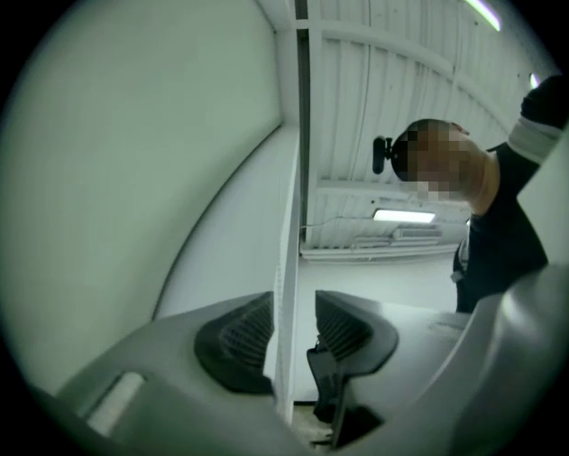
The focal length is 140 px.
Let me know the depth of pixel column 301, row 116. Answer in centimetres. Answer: About 102.3 centimetres.
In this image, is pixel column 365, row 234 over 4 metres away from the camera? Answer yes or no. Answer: No.
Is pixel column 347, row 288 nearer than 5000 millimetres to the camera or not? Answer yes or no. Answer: Yes.
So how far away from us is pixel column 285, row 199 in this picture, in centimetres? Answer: About 29.0 centimetres.
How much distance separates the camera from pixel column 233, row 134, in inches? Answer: About 11.6 inches.
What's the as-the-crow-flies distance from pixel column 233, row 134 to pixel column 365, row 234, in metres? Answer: About 2.569 metres.
